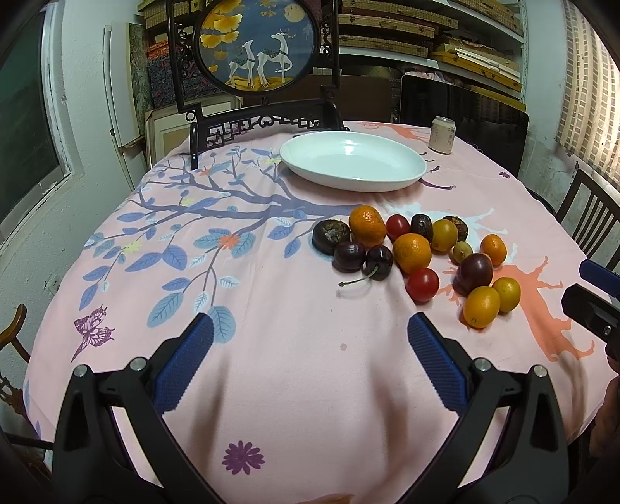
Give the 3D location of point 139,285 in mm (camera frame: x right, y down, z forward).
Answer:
(-187, 44, 211)

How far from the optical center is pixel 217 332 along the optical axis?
178 millimetres

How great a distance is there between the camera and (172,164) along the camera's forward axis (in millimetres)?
455

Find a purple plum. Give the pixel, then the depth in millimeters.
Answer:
(474, 272), 185 millimeters

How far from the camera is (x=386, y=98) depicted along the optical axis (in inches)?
42.06

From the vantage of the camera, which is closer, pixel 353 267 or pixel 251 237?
pixel 353 267

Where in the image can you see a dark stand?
[258,42]

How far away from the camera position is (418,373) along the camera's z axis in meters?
0.15

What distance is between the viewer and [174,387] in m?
0.07

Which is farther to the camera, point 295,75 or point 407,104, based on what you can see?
point 407,104

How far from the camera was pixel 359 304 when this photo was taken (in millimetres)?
200

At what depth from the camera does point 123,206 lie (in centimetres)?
33.1

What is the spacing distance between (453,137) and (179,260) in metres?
0.63

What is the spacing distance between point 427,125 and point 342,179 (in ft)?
3.74

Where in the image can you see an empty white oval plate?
[407,177]

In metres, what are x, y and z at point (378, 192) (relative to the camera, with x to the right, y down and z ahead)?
(0.101, -0.078, 0.336)

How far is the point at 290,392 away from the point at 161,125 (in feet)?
5.04

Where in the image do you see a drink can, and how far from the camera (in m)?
[441,134], 0.476 m

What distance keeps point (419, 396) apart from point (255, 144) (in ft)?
1.80

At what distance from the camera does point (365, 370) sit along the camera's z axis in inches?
6.06

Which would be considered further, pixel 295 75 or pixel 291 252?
pixel 295 75
